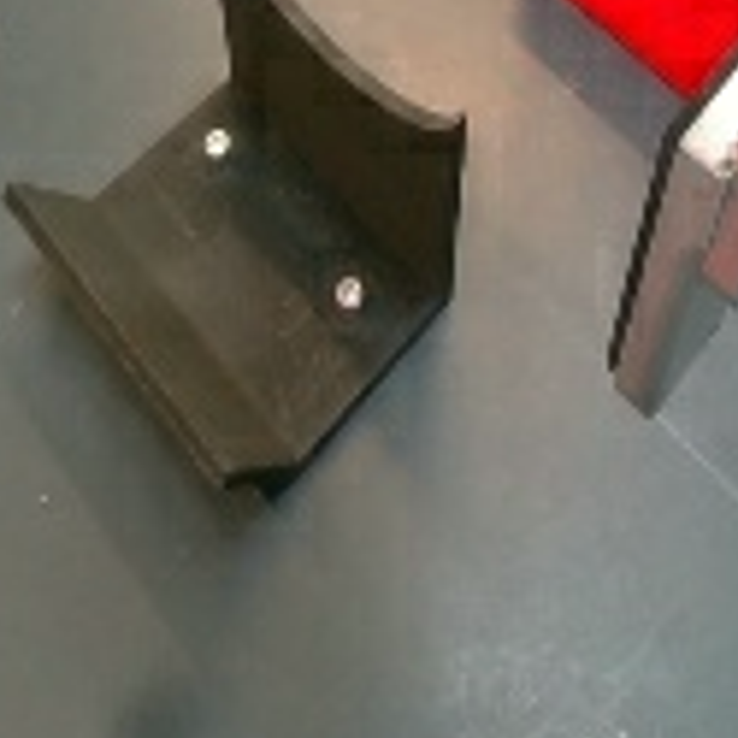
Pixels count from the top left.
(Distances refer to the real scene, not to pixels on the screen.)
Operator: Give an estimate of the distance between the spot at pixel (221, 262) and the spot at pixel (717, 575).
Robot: Roughly 0.191m.
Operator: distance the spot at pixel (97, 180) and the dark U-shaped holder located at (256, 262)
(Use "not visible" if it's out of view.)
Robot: Roughly 0.077m.
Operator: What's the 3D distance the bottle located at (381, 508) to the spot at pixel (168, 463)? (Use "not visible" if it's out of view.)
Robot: not visible
